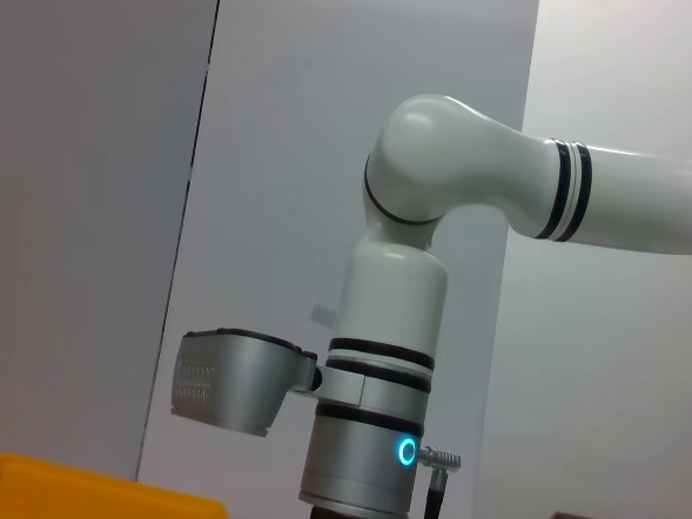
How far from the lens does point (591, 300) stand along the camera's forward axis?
97.80 inches

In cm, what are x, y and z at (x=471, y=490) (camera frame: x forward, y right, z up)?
(80.2, 14.0, -25.8)

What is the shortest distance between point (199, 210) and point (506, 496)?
6.490ft

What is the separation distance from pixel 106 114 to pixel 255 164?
221 mm

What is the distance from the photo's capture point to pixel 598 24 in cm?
247.1

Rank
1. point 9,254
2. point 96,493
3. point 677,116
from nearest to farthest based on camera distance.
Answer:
point 96,493 → point 9,254 → point 677,116

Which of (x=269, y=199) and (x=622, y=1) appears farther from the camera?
(x=622, y=1)

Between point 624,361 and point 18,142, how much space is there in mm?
2264

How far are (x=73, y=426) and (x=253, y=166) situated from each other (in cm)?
37.9

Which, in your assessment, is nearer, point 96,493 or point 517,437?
point 96,493

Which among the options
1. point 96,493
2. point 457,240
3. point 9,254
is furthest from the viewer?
point 457,240

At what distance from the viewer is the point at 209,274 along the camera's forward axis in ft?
2.964

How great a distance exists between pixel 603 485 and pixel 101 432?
2125 mm

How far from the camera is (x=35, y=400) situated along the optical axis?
0.670 metres

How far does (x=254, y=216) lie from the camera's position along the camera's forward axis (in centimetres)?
90.5

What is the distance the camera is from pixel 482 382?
82.1 cm

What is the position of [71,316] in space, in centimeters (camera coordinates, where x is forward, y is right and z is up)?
(71.2, -27.2, -5.6)

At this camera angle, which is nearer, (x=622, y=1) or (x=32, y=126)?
(x=32, y=126)

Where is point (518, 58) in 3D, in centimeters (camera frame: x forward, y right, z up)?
(87.3, 20.9, 24.4)

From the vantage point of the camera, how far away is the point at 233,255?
35.51 inches

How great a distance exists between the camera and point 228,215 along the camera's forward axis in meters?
0.912

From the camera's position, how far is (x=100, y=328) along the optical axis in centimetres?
76.4

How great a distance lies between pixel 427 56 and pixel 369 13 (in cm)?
9.6
